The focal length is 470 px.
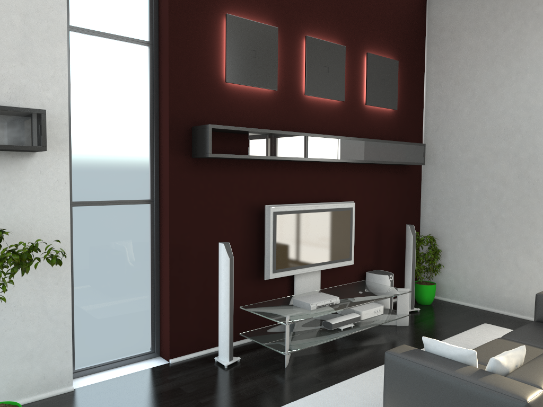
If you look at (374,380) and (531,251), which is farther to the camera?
(531,251)

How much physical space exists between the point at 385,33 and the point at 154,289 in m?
4.52

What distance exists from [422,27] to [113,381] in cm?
621

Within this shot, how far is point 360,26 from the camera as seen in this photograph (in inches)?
239

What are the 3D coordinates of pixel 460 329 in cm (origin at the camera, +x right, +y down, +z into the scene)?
(225, 151, 560)

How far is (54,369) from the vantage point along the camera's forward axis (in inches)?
152

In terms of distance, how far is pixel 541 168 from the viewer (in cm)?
587

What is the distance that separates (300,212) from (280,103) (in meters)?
1.25

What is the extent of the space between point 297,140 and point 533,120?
3.16 meters

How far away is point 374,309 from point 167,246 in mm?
2629

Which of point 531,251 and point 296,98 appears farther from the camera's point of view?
point 531,251

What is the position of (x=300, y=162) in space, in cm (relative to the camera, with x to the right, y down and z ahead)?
(35, -48, 552)

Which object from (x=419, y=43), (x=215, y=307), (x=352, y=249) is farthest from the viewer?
(x=419, y=43)

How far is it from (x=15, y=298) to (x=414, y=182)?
5.46 meters

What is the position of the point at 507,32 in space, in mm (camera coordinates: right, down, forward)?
(3079, -2229, 6128)

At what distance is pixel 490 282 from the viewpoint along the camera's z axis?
6407mm

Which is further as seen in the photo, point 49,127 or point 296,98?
point 296,98

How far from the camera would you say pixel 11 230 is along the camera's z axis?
11.8ft

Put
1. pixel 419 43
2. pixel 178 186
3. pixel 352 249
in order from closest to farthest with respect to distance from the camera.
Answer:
pixel 178 186 < pixel 352 249 < pixel 419 43

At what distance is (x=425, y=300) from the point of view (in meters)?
6.62

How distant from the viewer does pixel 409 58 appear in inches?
268

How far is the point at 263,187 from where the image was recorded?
5.18 meters

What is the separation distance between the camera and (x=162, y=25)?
444cm
